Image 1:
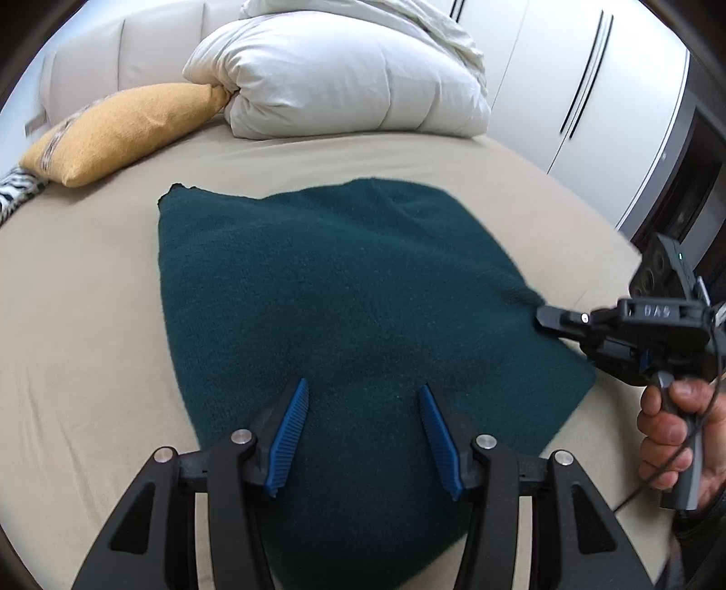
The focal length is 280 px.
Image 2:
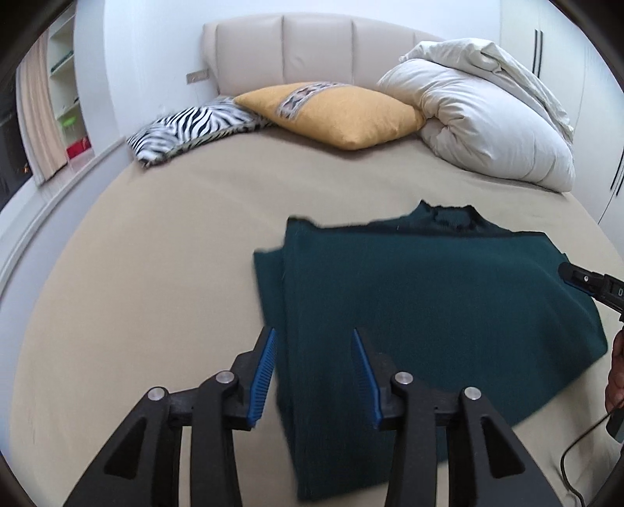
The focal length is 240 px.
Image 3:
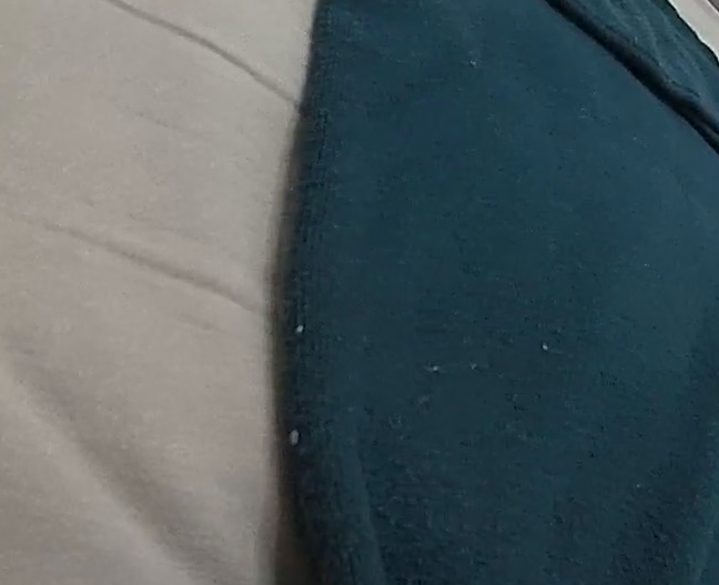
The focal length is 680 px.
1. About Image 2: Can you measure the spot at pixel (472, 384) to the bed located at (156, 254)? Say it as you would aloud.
thirty-five centimetres
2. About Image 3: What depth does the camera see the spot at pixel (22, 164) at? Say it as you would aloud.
eleven centimetres
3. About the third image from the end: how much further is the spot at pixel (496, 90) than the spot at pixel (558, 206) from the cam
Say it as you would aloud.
fifty-nine centimetres
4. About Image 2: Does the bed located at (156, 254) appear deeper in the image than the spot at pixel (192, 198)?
no
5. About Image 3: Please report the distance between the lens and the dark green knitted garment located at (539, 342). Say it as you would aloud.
seventeen centimetres
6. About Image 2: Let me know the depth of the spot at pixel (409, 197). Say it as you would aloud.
thirty-two centimetres
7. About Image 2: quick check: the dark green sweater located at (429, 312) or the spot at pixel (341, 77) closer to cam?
the dark green sweater located at (429, 312)
